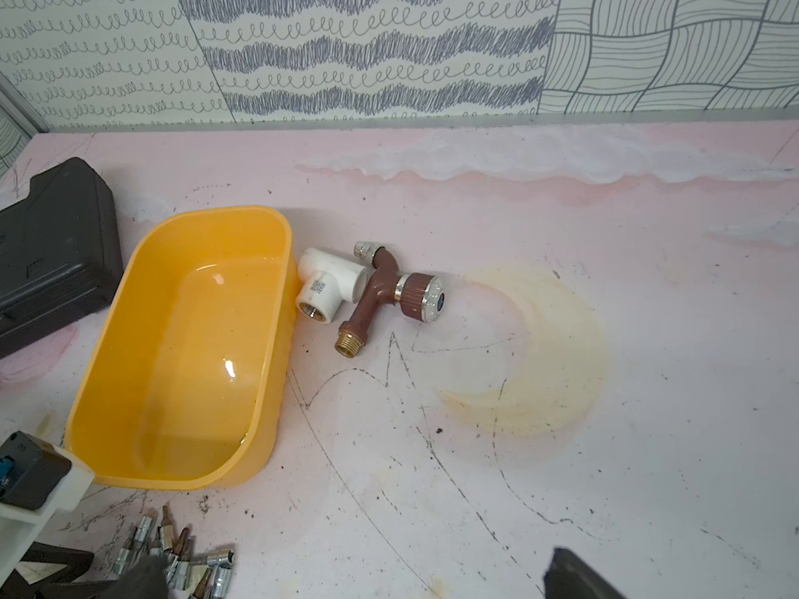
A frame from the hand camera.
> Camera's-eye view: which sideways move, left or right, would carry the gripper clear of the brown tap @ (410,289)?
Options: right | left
left
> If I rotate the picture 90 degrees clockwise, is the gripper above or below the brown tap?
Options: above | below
above
